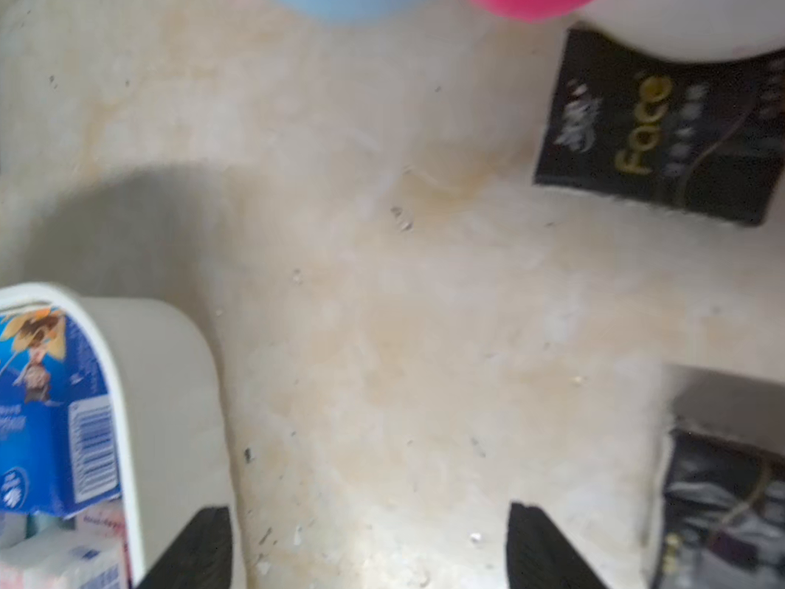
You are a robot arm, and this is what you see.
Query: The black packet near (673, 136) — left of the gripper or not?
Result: No
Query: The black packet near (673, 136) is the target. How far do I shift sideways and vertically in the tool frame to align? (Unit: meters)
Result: right 0.090, up 0.053
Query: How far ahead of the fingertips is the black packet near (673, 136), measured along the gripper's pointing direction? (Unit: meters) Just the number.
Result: 0.077
